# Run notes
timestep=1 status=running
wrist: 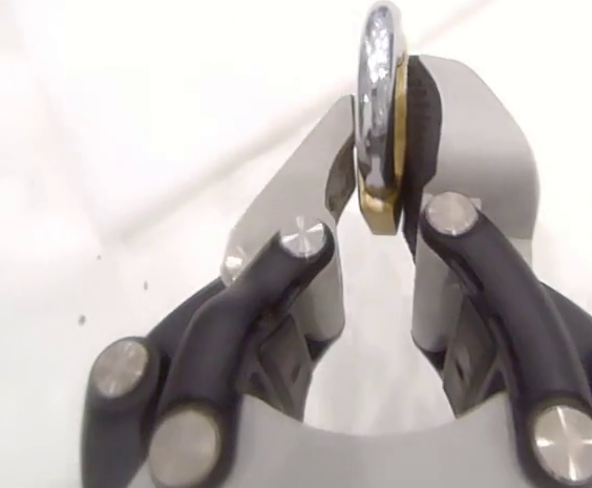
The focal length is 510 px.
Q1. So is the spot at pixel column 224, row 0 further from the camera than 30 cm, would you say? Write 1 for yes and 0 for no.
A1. 0

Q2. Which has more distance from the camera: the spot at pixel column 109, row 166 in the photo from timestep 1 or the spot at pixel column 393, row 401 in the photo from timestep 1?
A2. spot at pixel column 109, row 166 in the photo from timestep 1

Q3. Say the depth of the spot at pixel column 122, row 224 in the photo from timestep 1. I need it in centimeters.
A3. 20.5

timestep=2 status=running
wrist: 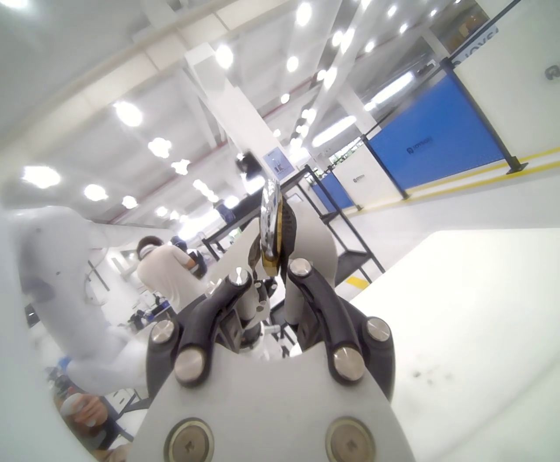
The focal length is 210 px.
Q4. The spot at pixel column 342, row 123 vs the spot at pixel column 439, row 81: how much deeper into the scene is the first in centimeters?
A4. 434.0

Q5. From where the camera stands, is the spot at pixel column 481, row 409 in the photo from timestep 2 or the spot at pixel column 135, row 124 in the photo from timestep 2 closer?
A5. spot at pixel column 481, row 409 in the photo from timestep 2

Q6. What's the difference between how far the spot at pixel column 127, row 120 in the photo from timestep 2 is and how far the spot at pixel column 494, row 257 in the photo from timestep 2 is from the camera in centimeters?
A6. 282.6

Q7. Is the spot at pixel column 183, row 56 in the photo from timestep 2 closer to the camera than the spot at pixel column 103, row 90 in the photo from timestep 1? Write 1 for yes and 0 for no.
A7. 0

